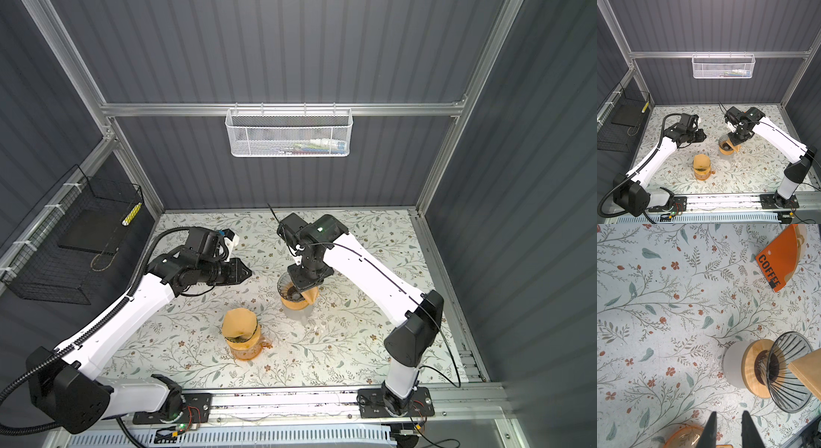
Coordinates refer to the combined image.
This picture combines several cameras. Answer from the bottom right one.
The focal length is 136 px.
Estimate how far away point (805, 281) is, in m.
0.49
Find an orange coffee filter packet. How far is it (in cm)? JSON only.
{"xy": [779, 262], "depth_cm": 34.8}
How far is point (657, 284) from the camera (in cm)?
26.2
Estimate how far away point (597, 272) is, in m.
0.22
